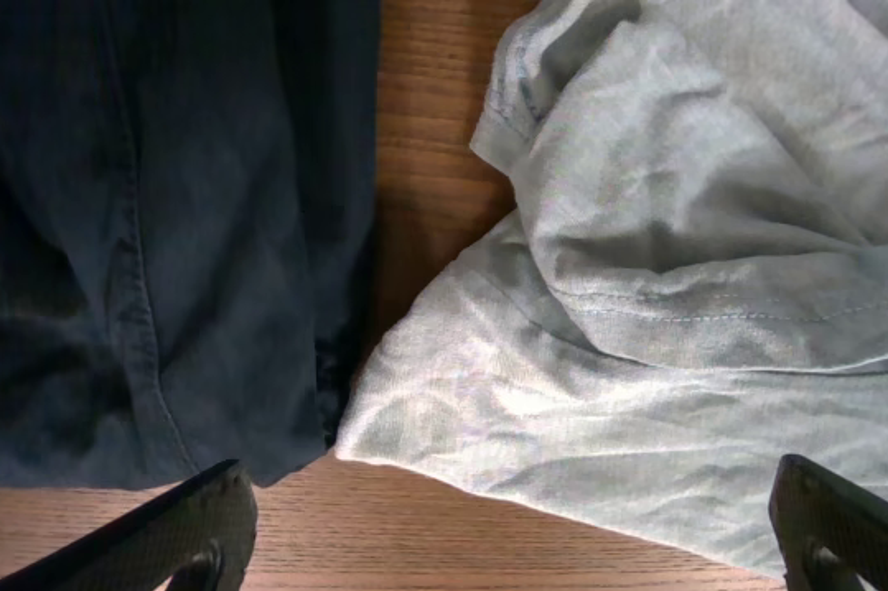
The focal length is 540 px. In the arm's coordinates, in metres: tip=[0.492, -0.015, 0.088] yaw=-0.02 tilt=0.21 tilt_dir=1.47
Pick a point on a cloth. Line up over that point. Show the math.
Cloth: at (748, 295)
Going straight down, the gripper lands at: (510, 357)
Error right in the picture ≈ 0.070 m
Error up in the picture ≈ 0.018 m
Picture right, in the arm's axes = (cos(yaw), sin(yaw)) = (cos(-0.02), sin(-0.02)) = (1.000, -0.020)
Picture up, in the arm's axes = (-sin(yaw), cos(yaw)) = (0.020, 1.000)
Move = error right × picture right + error up × picture up = 0.070 × (1.000, -0.020) + 0.018 × (0.020, 1.000) = (0.070, 0.017) m
New position = tip + move = (0.492, -0.015) + (0.070, 0.017) = (0.562, 0.002) m
Distance to move = √(0.070² + 0.017²) = 0.072 m
Lined up already (within 0.02 m)? 0.072 ≥ 0.02, so no
